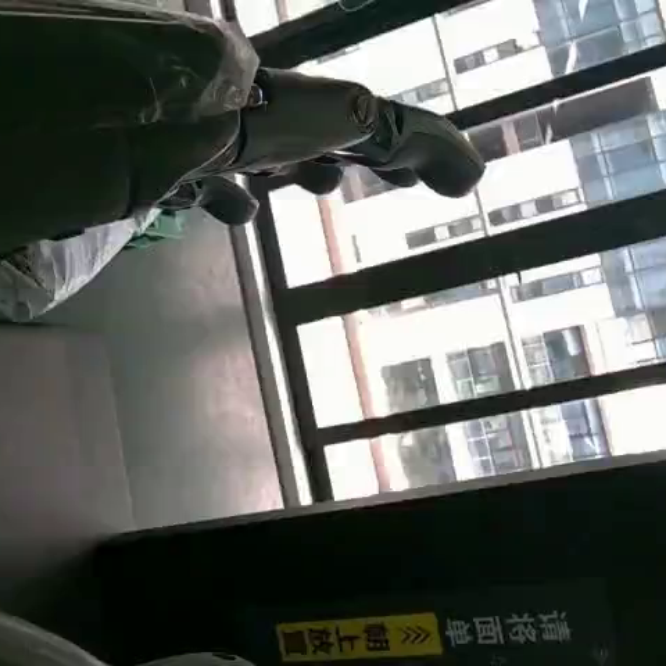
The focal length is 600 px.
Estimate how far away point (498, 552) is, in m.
0.296
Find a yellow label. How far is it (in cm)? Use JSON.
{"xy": [400, 634], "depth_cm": 31.0}
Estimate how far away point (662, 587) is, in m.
0.272
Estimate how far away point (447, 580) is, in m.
0.304
